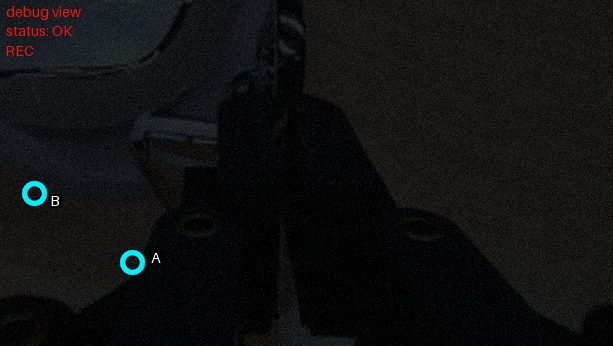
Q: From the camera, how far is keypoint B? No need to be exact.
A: Looks like 23 cm.
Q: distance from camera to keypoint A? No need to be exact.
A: Looks like 22 cm.
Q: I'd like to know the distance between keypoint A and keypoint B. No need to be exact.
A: Somewhere around 5 cm.
